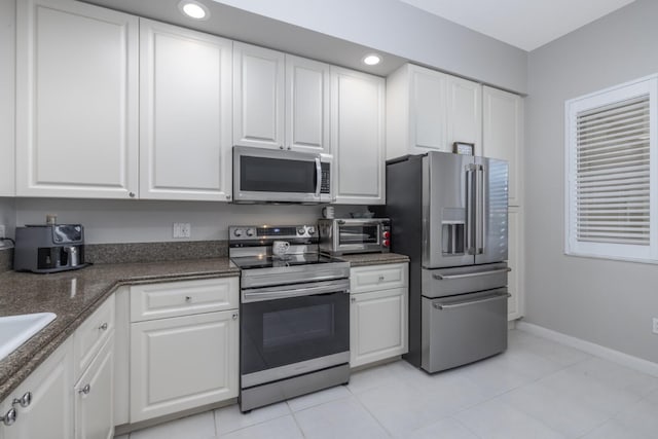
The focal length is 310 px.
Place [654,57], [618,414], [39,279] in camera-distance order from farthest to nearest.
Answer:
1. [654,57]
2. [618,414]
3. [39,279]

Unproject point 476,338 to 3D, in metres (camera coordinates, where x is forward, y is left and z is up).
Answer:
(2.46, -1.18, -0.95)

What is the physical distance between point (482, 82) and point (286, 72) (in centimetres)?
185

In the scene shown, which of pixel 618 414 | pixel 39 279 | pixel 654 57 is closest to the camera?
pixel 39 279

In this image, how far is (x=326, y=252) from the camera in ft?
8.30

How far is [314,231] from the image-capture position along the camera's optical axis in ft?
8.69

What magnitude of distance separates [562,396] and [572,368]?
50 cm

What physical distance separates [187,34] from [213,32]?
17 cm

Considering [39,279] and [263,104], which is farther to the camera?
[263,104]

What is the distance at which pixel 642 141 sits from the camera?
2357 mm

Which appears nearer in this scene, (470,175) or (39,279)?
(39,279)

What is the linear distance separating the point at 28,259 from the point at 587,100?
4239 mm

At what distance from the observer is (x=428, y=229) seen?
89.8 inches

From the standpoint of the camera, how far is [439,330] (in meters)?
2.31

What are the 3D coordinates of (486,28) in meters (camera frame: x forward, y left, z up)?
(2.73, -1.40, 1.69)

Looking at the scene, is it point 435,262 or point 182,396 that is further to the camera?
point 435,262

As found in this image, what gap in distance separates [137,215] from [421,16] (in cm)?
266

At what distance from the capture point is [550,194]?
2.94 meters

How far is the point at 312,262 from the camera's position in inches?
84.0

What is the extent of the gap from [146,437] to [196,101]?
2.02m

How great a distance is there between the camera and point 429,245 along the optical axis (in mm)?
2287

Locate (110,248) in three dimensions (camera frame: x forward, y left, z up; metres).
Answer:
(2.10, 1.49, -0.20)

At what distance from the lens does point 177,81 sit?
79.0 inches
